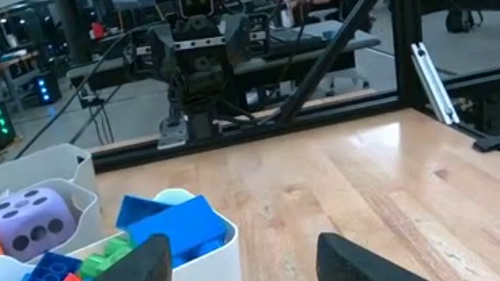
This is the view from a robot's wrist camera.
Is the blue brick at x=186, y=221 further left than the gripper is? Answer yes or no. Yes.
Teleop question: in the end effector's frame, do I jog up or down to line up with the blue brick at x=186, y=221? The gripper should go down.
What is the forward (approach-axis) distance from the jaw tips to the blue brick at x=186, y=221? Around 7.8 inches forward.
